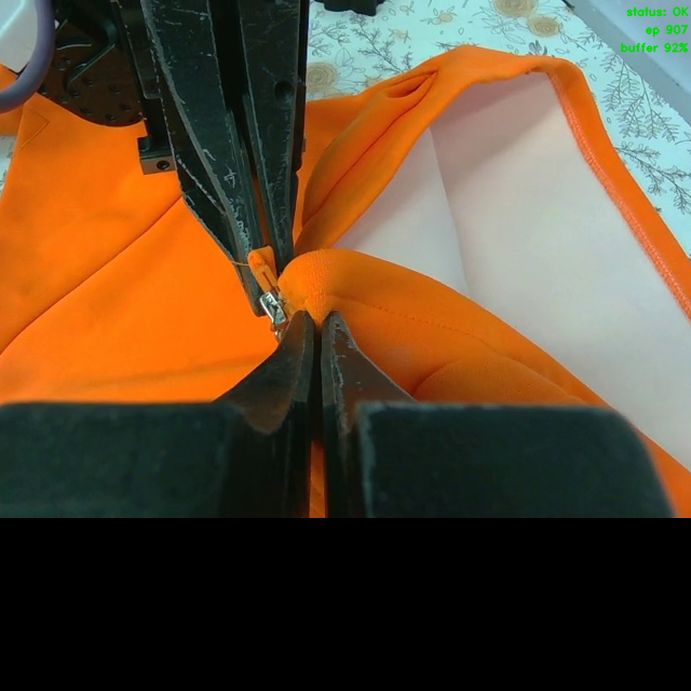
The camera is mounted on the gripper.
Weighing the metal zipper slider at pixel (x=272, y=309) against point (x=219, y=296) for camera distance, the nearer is the metal zipper slider at pixel (x=272, y=309).
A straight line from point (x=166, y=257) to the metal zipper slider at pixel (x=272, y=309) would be 19.4 cm long.
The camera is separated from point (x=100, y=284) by 32.7 cm.
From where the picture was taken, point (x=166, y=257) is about 33.6 cm away.
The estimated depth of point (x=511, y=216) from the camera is 33.8 cm.
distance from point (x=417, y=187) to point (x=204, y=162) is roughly 16.7 cm
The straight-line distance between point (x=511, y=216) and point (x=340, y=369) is 27.6 cm.
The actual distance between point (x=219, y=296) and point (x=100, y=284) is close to 9.0 cm.
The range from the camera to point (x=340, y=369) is 9.4 cm.
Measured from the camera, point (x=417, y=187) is 30.3 cm away.
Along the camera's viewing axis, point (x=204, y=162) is 16.8 cm out.
